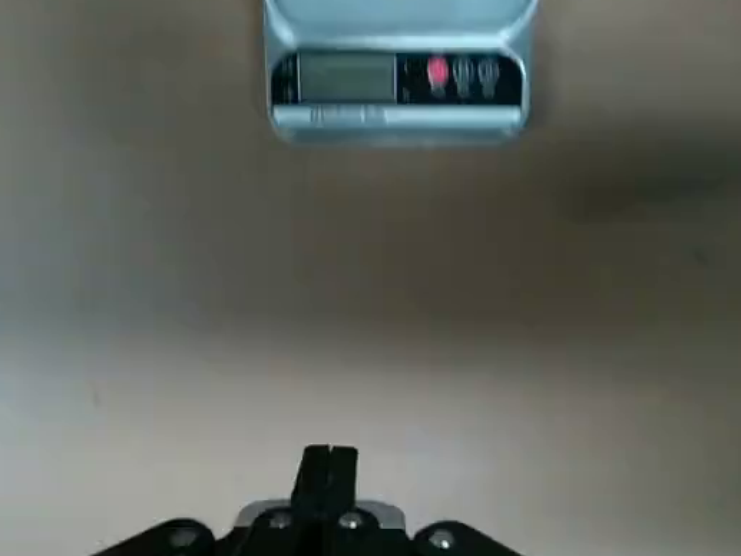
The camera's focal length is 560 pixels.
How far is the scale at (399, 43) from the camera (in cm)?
31.6
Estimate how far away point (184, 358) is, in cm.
34.4
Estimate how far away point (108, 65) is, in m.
0.315
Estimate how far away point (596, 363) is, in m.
0.365
